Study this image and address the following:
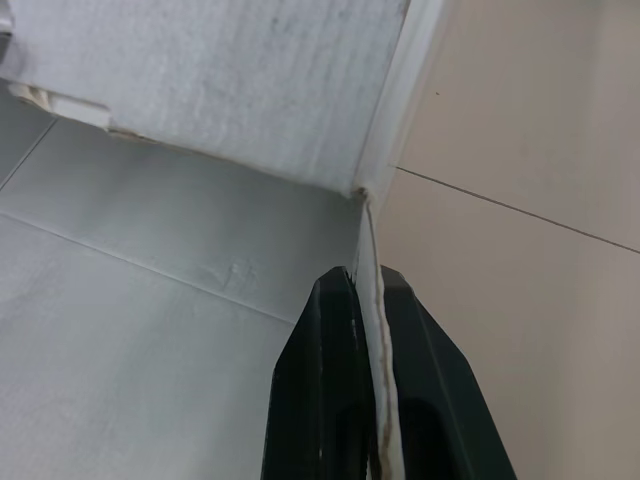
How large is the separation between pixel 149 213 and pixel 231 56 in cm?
10.5

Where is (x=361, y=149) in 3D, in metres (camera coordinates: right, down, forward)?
(0.006, -0.014, 0.062)

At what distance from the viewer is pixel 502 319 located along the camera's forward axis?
121mm

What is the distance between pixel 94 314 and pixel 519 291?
13.9 cm

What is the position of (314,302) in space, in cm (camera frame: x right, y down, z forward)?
(-0.1, 1.1, 7.3)

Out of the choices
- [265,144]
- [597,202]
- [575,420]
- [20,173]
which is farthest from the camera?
[20,173]

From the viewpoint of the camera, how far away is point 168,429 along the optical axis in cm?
11.4

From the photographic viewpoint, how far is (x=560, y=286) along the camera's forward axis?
124mm

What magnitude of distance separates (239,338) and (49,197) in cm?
10.0

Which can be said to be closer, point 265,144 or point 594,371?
point 265,144

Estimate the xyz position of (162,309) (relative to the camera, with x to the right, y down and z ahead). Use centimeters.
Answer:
(-5.3, 2.3, 13.1)

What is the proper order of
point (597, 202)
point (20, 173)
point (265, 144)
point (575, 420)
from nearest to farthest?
point (265, 144), point (575, 420), point (597, 202), point (20, 173)

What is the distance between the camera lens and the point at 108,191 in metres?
0.155

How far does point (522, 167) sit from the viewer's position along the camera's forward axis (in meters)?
0.146

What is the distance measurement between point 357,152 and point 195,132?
0.025m

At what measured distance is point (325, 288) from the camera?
75mm

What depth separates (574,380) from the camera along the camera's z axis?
0.111 m

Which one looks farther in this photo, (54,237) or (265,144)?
(54,237)

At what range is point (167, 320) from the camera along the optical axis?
12.9 cm

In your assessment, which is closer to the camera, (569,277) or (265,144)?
(265,144)

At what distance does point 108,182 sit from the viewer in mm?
157

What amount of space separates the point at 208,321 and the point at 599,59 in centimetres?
18.8

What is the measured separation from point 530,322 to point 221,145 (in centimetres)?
10.6
